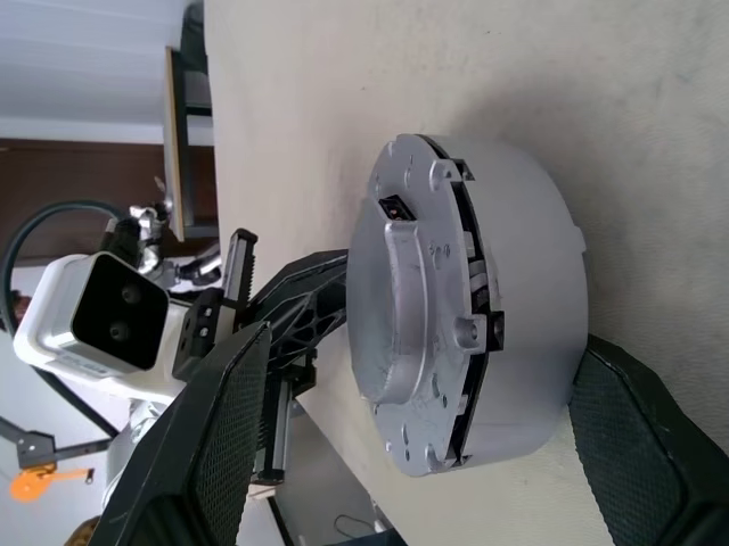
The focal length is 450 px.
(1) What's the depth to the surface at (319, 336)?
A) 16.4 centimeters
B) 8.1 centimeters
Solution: A)
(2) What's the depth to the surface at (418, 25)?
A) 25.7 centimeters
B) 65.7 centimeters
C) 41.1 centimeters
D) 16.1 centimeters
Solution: D)
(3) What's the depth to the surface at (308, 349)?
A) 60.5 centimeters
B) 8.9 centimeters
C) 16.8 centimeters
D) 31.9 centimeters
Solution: C)
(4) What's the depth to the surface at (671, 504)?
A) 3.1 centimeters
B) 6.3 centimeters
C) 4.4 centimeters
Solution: B)
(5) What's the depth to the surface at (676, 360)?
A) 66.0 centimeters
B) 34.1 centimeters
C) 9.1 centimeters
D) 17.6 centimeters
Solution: C)
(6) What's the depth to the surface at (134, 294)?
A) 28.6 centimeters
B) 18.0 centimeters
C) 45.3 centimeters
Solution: B)
